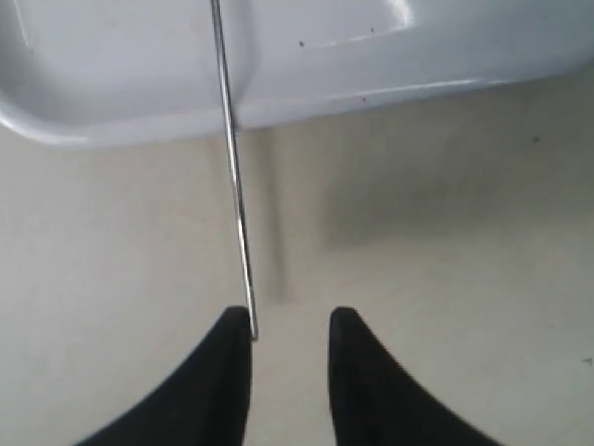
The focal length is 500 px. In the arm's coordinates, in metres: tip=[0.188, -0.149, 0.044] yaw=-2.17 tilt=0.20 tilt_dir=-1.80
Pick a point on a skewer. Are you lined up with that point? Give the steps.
Skewer: at (233, 171)
Where the gripper would land: (265, 266)
Offset right in the picture ≈ -0.010 m
Offset up in the picture ≈ 0.033 m
Picture right, in the arm's axes = (cos(yaw), sin(yaw)) = (cos(-2.17), sin(-2.17)) = (-0.564, -0.826)
Picture up, in the arm's axes = (-sin(yaw), cos(yaw)) = (0.826, -0.564)
Move = offset right * picture right + offset up * picture up = -0.010 * (-0.564, -0.826) + 0.033 * (0.826, -0.564) = (0.033, -0.010) m
Goal = tip + move = (0.188, -0.149) + (0.033, -0.010) = (0.221, -0.159) m
Distance to move = sqrt(0.033^2 + (-0.010)^2) = 0.034 m
Lined up (within 0.02 m)? 0.034 >= 0.02, so no
